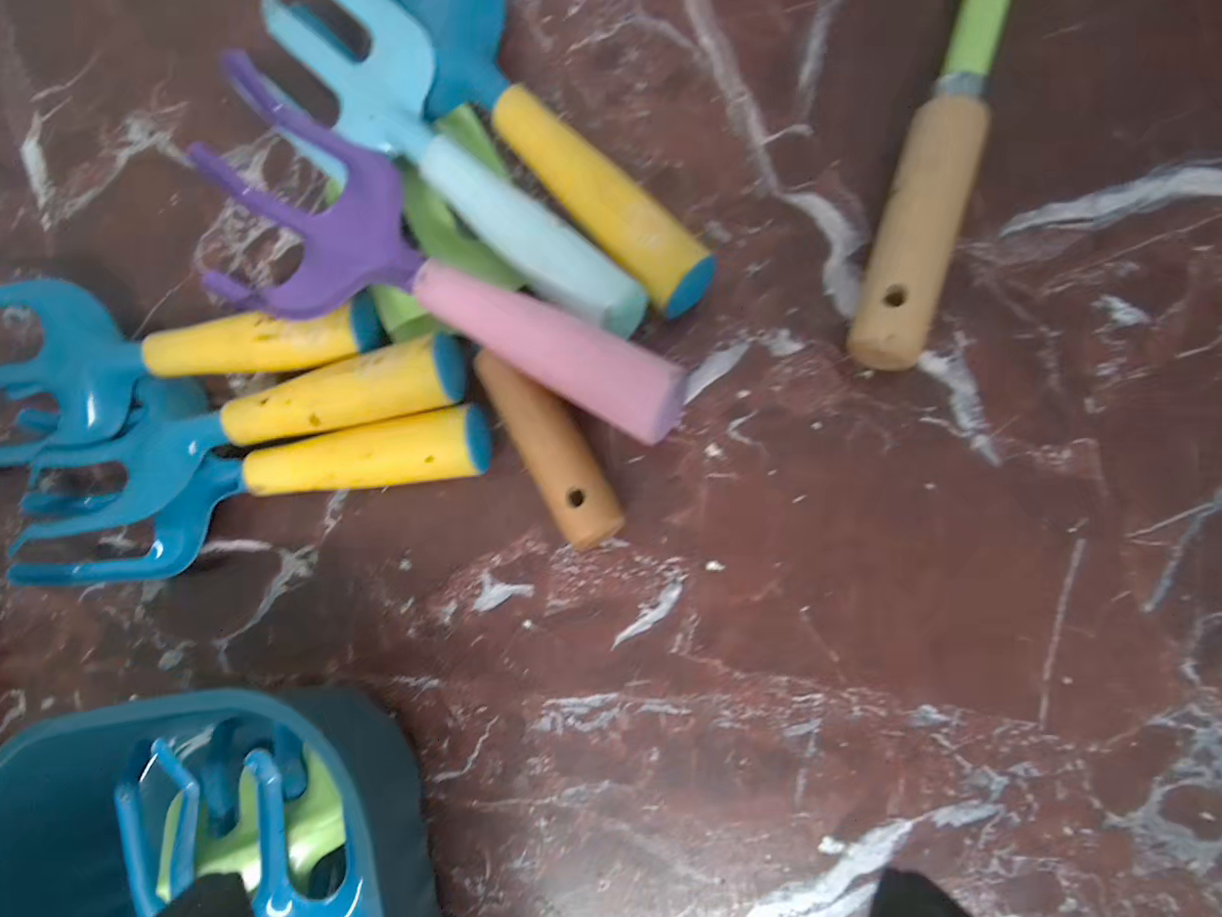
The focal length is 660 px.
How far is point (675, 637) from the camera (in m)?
0.250
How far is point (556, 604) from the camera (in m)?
0.260
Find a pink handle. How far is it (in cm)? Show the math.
Pixel: (621, 382)
Edge pixels: (420, 271), (679, 415)
Apparent size = √((679 − 420)² + (415 − 271)²) = 296 px
Physical size ≈ 10.4 cm
Depth = focal length × physical size ÷ apparent size = 660 × 10.4 ÷ 296 = 23.2 cm
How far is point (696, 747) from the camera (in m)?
0.247
